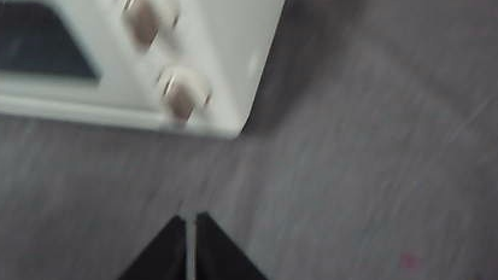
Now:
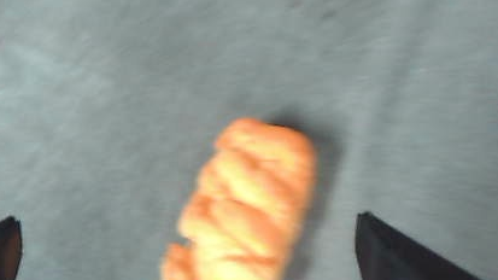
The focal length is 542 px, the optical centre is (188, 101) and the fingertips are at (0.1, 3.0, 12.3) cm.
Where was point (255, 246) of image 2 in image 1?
out of view
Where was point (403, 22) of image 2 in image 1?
[238, 205]
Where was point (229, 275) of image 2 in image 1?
out of view
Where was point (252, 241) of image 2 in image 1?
out of view
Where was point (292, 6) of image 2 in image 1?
[150, 199]
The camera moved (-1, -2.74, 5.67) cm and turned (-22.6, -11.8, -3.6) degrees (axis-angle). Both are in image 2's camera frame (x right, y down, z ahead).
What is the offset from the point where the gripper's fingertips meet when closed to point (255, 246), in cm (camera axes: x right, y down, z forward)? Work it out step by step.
Same point in image 1: out of view, so can't triangulate
Depth ≈ 27.3 cm
Right of the camera = (x - centre x) * depth / focal length = (255 - 188) * 27.3 / 542 = 3.4 cm
Down from the camera = (y - centre y) * depth / focal length = (246 - 101) * 27.3 / 542 = 7.3 cm
Offset = (right, down, depth) - fingertips = (3.4, 7.3, 27.3) - (0.1, 3.0, 12.3) = (3.3, 4.3, 15.0) cm
Would the fingertips close on that exact spot? no
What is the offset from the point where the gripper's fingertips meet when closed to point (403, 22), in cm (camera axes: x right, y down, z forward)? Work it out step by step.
Same point in image 1: (238, 205)
Lens distortion: small
With the camera's turn undone = (238, 205) rotated by (22.6, 11.8, 3.6) degrees = (356, -6)
Shift in x = 356 - 403 = -47 px
Pixels from centre = 356 - 188 = 168 px
Depth = (focal length * move right - pixels from centre * move ahead) / shift = (542 * (-1) - 168 * 5.67) / (-47) = (-542 - 952.56) / (-47) = -1494.56 / (-47) = 31.8 cm
Right of the camera = (x - centre x) * depth / focal length = (403 - 188) * 31.8 / 542 = 12.6 cm
Down from the camera = (y - centre y) * depth / focal length = (22 - 101) * 31.8 / 542 = -4.6 cm
Offset = (right, down, depth) - fingertips = (12.6, -4.6, 31.8) - (0.1, 3.0, 12.3) = (12.5, -7.6, 19.5) cm
Would the fingertips close on that exact spot? no
